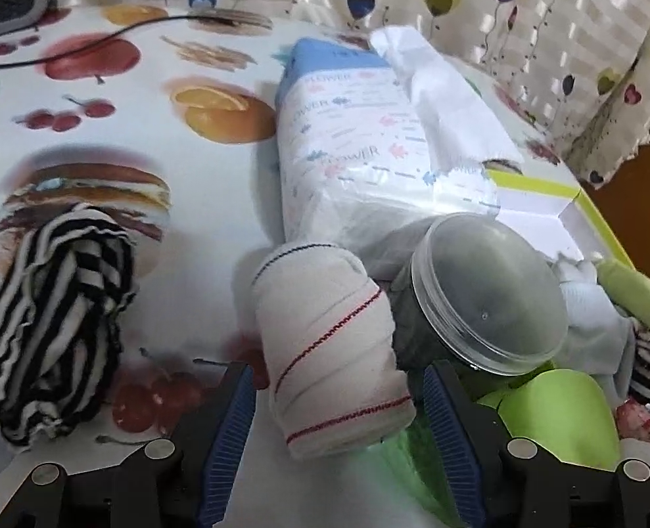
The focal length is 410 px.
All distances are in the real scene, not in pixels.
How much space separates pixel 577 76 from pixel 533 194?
2.078ft

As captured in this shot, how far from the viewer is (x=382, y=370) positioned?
12.4 cm

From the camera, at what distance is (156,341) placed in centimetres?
14.9

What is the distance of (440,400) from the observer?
99 millimetres

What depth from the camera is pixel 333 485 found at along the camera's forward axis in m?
0.135

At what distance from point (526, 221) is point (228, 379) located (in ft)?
0.842

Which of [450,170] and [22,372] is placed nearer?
[22,372]

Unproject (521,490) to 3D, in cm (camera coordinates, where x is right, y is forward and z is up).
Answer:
(3.8, 6.3, -4.4)

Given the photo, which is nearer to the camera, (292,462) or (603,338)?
(292,462)

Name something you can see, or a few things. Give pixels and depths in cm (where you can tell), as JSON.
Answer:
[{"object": "black-and-white striped cloth", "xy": [56, 319], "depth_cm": 11.0}, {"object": "tissue pack", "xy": [365, 148], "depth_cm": 15.4}, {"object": "clear lidded jar", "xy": [484, 292]}]

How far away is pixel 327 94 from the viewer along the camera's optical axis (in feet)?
0.593

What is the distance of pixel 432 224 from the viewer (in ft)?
0.485

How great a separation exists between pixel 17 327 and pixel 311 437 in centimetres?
10.4

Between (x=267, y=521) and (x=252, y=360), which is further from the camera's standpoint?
(x=252, y=360)

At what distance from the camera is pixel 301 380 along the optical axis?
4.74 inches

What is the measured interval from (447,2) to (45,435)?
0.697 m

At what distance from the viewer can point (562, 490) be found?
58 millimetres

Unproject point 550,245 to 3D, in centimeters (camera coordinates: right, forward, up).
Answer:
(17.1, 27.4, 1.4)
